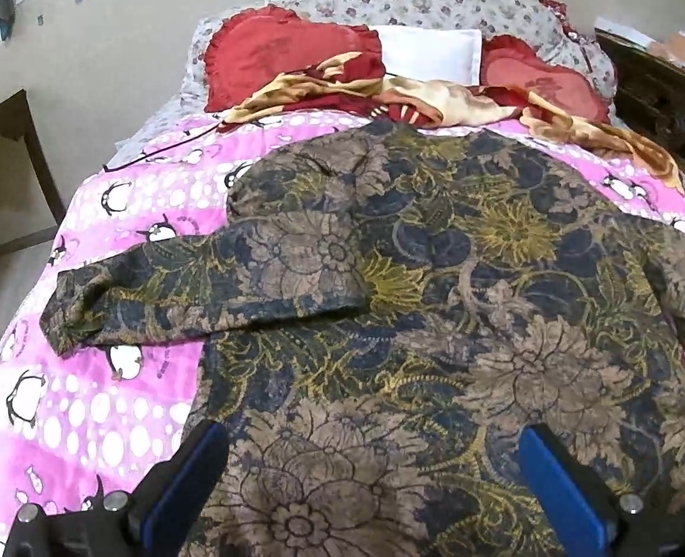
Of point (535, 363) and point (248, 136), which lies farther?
point (248, 136)

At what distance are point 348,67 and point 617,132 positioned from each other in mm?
507

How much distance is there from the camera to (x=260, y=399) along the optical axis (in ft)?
0.741

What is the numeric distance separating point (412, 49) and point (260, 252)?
75.9cm

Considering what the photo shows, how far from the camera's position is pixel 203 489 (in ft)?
0.275

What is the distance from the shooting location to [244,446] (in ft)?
0.660

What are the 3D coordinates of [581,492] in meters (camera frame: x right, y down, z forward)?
(0.056, 0.049, 0.060)

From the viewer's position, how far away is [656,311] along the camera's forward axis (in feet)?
0.820

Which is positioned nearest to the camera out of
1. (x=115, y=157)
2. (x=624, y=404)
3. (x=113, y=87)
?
(x=624, y=404)

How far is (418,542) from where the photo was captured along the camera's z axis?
0.156m

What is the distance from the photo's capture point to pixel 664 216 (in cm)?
44.2

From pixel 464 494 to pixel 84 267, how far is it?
1.193ft

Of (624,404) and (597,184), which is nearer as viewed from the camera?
(624,404)

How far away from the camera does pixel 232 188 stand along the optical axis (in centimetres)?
34.5

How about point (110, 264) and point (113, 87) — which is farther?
point (113, 87)

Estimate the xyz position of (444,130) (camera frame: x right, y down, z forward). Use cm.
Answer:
(12.9, -20.0, 43.6)

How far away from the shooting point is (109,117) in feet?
3.792

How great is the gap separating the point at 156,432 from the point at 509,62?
108.8 centimetres

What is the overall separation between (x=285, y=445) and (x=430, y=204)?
25.5 centimetres

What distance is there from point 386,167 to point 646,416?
1.066ft

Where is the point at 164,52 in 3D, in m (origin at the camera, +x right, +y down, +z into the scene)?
(-0.665, -0.849, 1.018)

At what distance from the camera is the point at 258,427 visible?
0.211m

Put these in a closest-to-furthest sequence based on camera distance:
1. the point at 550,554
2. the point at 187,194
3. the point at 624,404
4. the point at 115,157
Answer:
1. the point at 550,554
2. the point at 624,404
3. the point at 187,194
4. the point at 115,157
